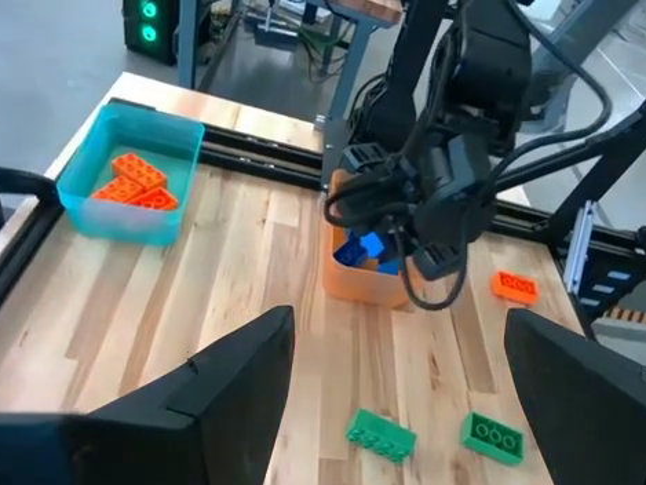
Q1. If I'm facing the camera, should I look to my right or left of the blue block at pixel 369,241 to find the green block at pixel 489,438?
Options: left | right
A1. left

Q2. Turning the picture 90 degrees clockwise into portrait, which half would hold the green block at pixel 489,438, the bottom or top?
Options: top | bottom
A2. bottom

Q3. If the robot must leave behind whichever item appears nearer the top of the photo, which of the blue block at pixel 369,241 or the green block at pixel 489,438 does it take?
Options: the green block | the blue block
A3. the green block

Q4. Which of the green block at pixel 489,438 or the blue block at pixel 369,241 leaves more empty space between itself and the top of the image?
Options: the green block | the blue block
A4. the green block

